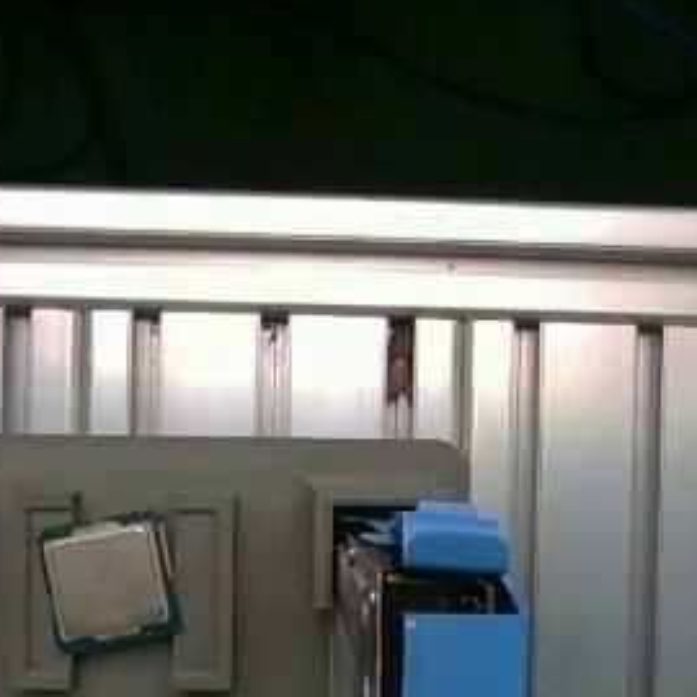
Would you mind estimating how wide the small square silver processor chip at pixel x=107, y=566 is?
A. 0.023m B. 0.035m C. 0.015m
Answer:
B
